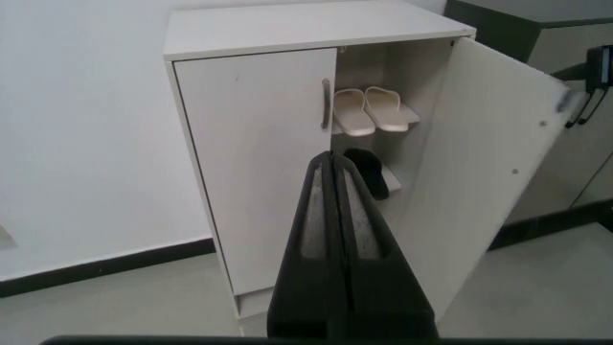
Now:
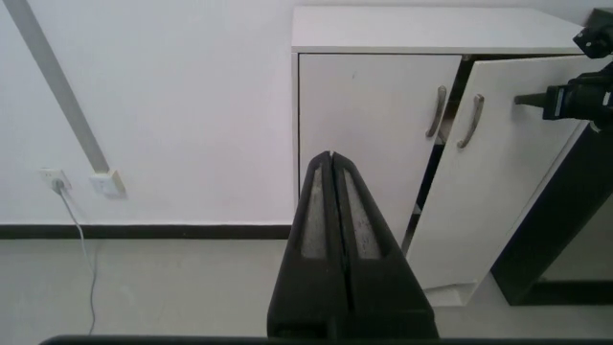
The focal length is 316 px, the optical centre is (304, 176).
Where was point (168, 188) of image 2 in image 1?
[68, 224]
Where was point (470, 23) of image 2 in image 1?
[345, 17]
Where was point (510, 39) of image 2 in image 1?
[379, 29]
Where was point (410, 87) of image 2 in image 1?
[295, 83]
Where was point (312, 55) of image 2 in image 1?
[188, 61]
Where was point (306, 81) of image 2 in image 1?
[187, 90]
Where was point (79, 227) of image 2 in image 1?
out of view
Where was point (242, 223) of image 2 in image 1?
[166, 246]
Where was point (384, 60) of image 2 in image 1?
[263, 60]
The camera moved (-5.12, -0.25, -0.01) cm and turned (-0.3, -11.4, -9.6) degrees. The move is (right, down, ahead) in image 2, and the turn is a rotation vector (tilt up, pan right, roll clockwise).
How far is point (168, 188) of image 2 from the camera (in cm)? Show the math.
In image 1: (68, 224)
Lens distortion: small
Without the rotation = (68, 224) rotated by (0.3, 11.4, 9.6) degrees = (150, 186)
Shift in x = 150 − 168 = -18 px
Pixels from centre = 150 − 304 = -154 px
Depth = (focal length × move right − pixels from centre × move ahead) / shift = (316 × (-5.12) − (-154) × (-0.01)) / (-18) = (-1617.92 − 1.54) / (-18) = -1619.46 / (-18) = 90.0 cm
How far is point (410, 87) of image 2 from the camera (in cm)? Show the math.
In image 1: (295, 83)
Lens distortion: small
Without the rotation = (295, 83) rotated by (0.3, 11.4, 9.6) degrees = (374, 85)
Shift in x = 374 − 410 = -36 px
Pixels from centre = 374 − 304 = 70 px
Depth = (focal length × move right − pixels from centre × move ahead) / shift = (316 × (-5.12) − 70 × (-0.01)) / (-36) = (-1617.92 − (-0.7)) / (-36) = -1617.22 / (-36) = 44.9 cm
